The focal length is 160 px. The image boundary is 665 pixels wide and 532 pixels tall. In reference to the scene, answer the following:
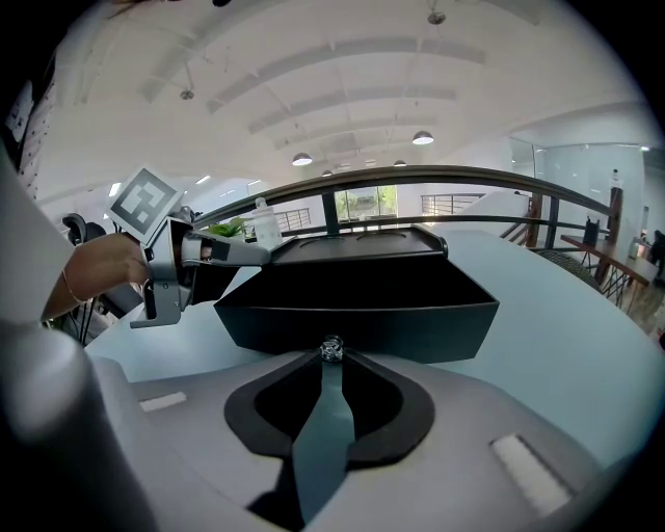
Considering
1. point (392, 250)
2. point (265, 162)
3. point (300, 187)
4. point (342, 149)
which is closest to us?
point (392, 250)

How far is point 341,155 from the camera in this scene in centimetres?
557.6

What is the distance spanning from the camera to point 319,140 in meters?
4.464

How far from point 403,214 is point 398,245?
787.1 centimetres

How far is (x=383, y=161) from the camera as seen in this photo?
5.527 m

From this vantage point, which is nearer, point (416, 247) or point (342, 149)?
point (416, 247)

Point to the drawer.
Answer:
(360, 302)

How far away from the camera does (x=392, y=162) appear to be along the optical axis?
17.988 feet

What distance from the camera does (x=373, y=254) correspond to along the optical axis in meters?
0.165

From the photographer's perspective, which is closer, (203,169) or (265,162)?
(203,169)

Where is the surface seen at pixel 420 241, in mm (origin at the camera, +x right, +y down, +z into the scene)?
(115, -37, 185)

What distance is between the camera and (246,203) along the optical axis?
77.4cm

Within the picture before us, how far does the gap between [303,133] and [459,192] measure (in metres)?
5.024

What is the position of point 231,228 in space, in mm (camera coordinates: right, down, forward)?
(-358, -150, 498)

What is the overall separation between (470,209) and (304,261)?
2519mm

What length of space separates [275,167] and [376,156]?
3.997 meters

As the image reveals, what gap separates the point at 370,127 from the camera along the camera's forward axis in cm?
386.4

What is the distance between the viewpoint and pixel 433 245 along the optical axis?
16.3 cm
